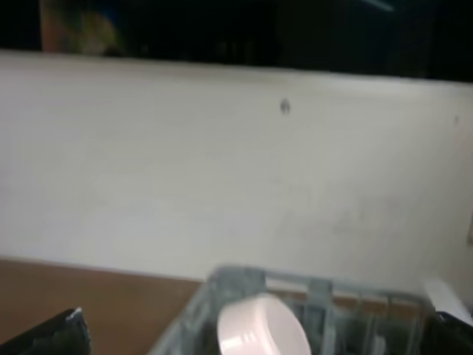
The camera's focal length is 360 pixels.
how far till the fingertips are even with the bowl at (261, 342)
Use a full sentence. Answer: The gripper's remaining advance to be level with the bowl at (261, 342) is 17.9 cm.
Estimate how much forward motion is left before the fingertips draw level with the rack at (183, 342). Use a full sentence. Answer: Looking down the gripper's axis, the fingertips are behind the rack at (183, 342) by 21.0 cm.
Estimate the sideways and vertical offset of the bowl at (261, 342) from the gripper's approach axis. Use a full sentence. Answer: To line the gripper up with the bowl at (261, 342) in its own frame, it should move 0.5 cm right and 19.4 cm down.
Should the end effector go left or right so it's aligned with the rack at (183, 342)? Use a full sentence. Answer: For alignment with the rack at (183, 342), the direction of travel is left.
